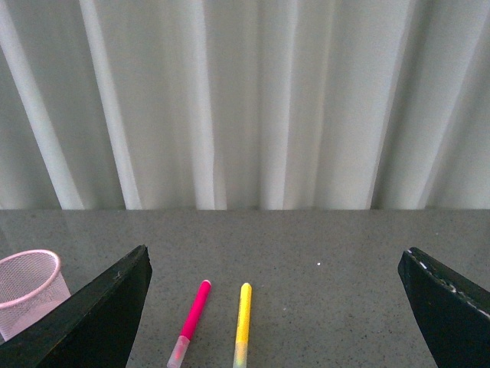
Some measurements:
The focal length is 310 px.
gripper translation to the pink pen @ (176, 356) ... left: 9.0 centimetres; down: 28.2 centimetres; forward: 13.4 centimetres
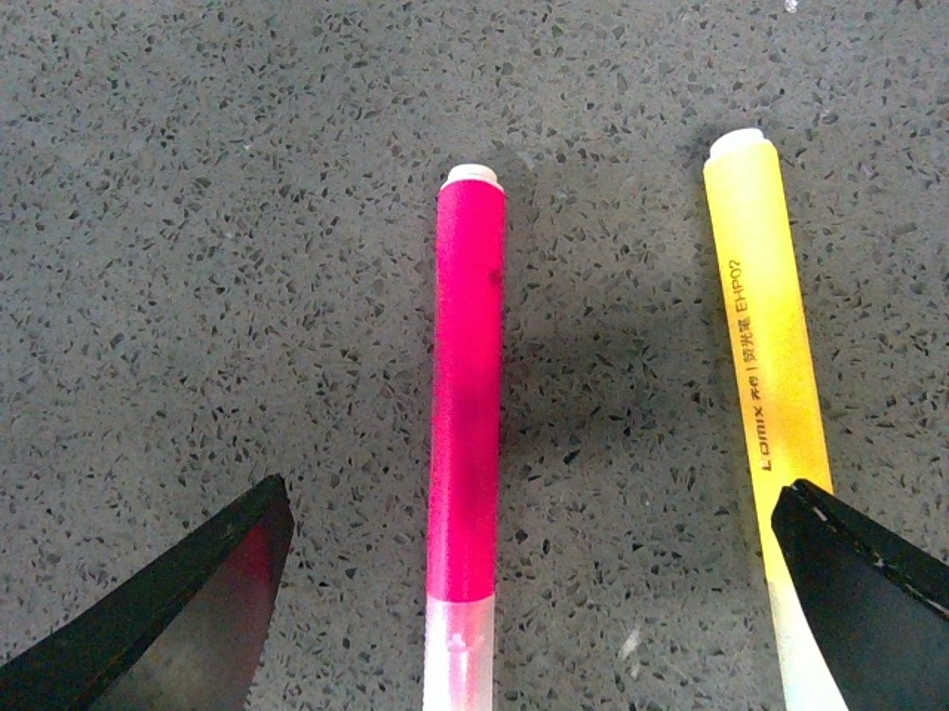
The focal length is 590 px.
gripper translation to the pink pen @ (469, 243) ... left: 0.9 centimetres; up: 2.8 centimetres; forward: 4.9 centimetres
